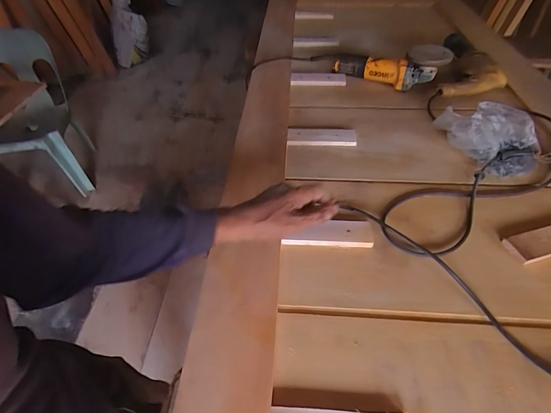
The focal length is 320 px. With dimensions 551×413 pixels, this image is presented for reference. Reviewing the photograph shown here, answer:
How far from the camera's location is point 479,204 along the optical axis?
0.58 m

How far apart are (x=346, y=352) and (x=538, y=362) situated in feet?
0.78

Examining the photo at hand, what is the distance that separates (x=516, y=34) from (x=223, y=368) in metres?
2.55

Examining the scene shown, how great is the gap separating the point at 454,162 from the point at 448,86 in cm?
22.2

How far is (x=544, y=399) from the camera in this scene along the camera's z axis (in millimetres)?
389

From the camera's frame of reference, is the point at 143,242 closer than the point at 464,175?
Yes

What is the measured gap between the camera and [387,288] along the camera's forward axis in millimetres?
490

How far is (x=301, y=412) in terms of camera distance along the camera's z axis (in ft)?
1.24

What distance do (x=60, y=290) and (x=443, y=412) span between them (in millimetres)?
471

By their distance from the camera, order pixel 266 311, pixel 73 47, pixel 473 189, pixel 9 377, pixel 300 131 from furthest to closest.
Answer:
pixel 73 47, pixel 300 131, pixel 473 189, pixel 266 311, pixel 9 377

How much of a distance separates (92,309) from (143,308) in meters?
0.22

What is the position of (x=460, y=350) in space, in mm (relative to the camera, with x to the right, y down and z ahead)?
(238, 185, 427)

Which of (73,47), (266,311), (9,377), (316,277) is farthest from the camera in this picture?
(73,47)

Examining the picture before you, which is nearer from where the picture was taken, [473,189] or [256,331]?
[256,331]

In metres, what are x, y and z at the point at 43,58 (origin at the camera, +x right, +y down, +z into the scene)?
(-1.132, -0.721, 1.528)

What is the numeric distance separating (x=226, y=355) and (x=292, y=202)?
0.699 feet

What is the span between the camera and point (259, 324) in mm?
444

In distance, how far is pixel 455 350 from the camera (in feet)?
1.40

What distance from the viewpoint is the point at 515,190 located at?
2.000 feet

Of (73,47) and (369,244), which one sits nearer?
(369,244)

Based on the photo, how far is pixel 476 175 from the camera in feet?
2.02

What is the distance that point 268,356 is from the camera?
41.7 cm

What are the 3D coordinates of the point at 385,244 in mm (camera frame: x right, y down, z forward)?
(180, 62, 532)
